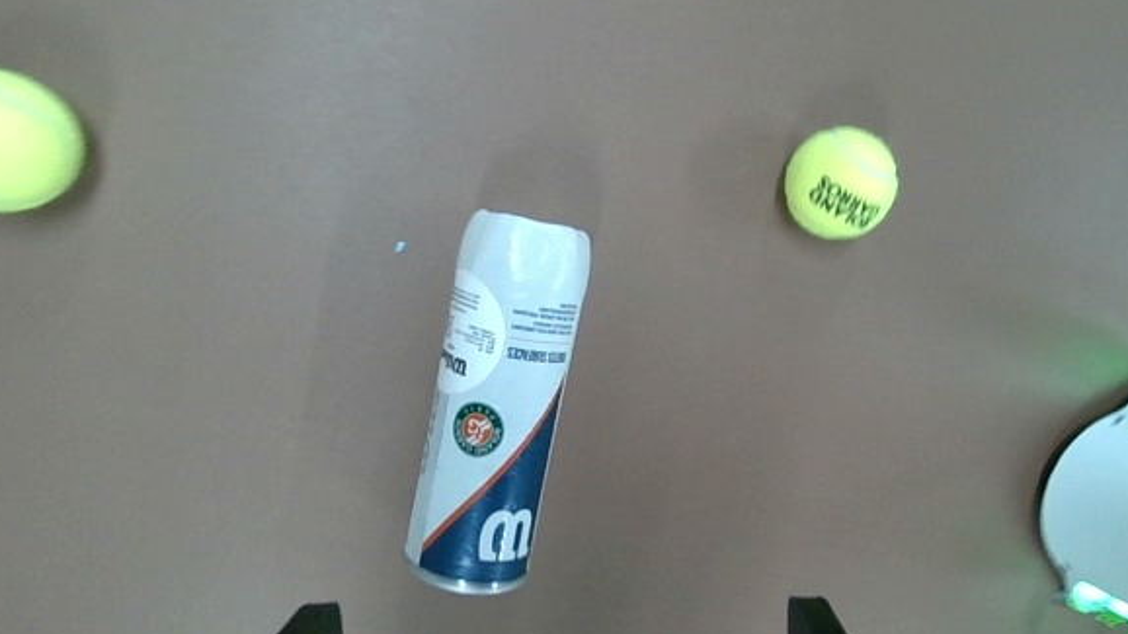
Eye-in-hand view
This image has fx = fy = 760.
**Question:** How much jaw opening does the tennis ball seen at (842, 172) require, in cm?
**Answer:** My estimate is 7 centimetres.

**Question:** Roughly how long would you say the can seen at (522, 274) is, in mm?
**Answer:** Roughly 210 millimetres.

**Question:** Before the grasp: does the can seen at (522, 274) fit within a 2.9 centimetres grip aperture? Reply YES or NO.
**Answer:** NO.

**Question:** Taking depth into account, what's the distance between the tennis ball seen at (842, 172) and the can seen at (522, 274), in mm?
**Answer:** It comes to 201 millimetres.

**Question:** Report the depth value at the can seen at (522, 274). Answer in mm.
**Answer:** That's 408 millimetres.

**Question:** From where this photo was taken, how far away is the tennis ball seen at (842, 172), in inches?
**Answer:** Around 18 inches.

